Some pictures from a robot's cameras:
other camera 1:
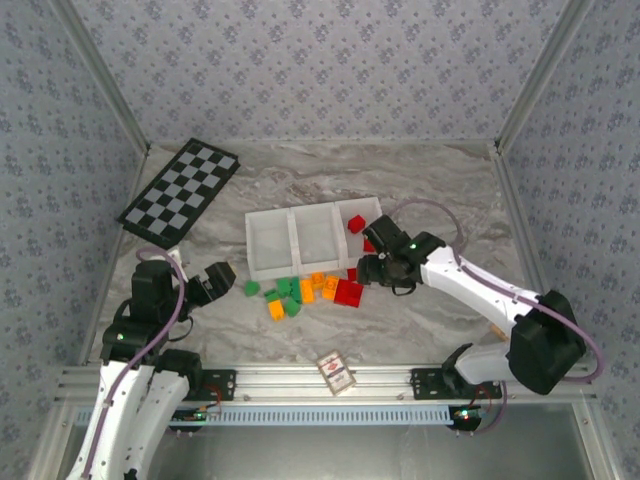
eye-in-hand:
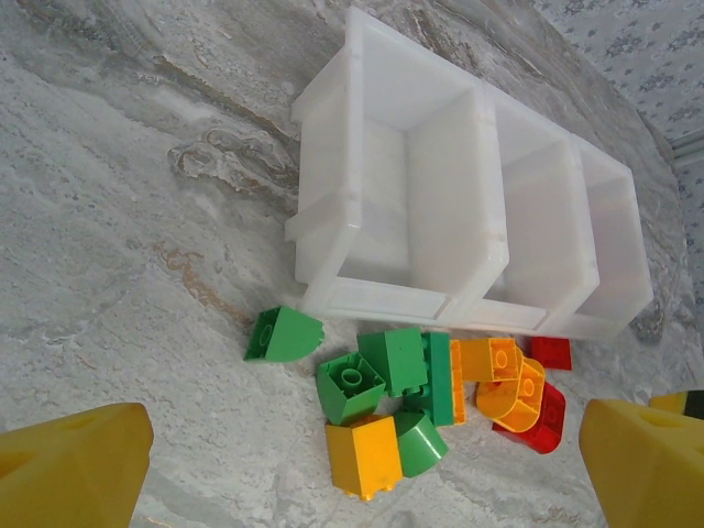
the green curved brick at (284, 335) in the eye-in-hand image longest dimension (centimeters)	4.4
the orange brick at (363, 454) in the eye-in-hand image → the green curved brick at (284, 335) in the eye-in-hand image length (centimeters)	8.5
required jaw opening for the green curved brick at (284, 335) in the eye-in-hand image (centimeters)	3.0
